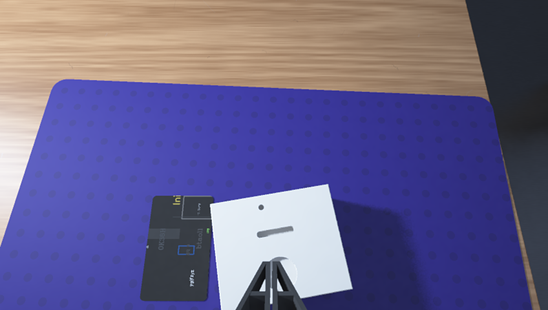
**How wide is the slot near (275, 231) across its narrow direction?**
About 0.5 cm.

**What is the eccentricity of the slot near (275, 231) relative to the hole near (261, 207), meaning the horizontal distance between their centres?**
About 2.1 cm.

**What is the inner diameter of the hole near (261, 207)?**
About 0.4 cm.

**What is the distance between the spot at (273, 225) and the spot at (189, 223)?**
About 8.5 cm.

